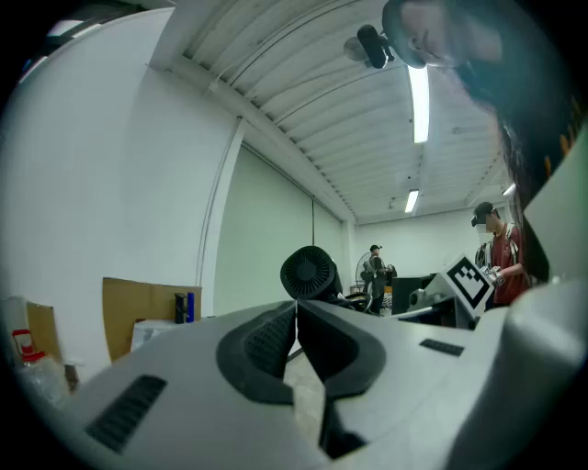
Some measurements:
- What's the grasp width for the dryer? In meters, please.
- My estimate is 0.068 metres.
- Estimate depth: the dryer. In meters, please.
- Somewhere near 0.161 metres.
